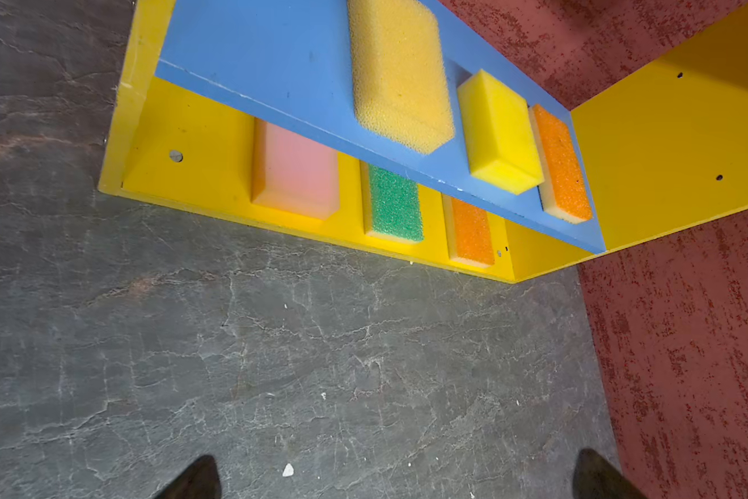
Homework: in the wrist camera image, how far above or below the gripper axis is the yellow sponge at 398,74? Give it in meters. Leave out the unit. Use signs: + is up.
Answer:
0.074
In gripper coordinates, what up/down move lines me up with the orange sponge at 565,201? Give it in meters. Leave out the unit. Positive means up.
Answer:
-0.044
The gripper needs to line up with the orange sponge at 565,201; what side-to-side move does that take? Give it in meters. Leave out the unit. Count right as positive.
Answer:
0.179
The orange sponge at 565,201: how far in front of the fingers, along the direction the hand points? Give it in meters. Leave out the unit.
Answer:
0.313
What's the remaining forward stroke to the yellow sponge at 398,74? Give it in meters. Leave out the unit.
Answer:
0.214
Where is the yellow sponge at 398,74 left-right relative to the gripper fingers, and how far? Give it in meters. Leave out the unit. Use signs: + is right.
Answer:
0.005
